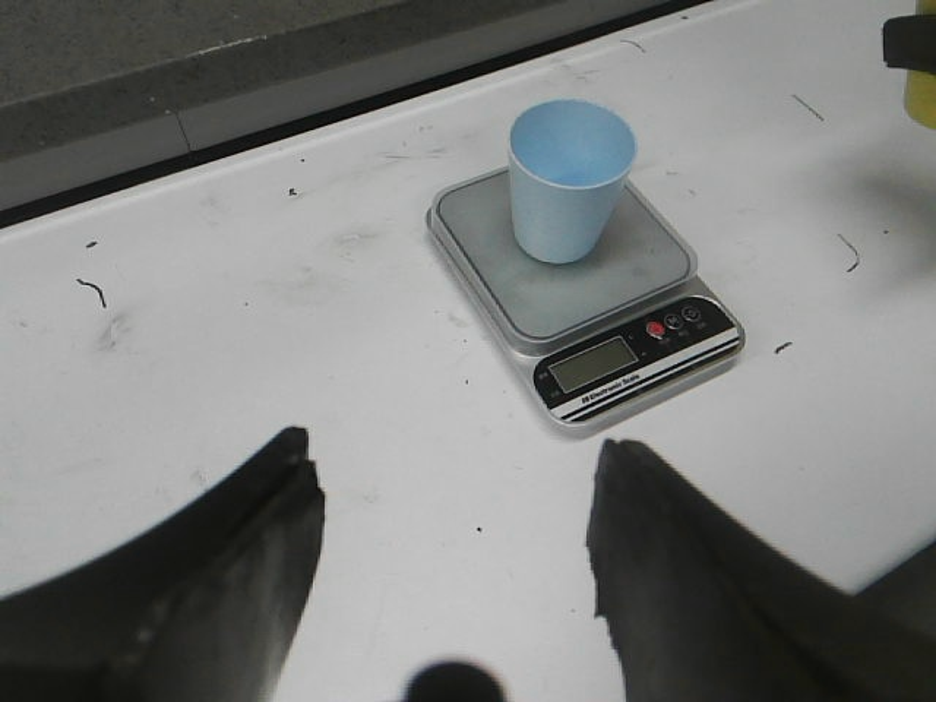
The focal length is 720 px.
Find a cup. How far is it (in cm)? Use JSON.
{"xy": [574, 149], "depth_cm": 45.9}
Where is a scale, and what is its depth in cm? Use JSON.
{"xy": [609, 332], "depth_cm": 45.7}
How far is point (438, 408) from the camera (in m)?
0.45
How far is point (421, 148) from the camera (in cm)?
58.8
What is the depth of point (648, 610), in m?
0.10
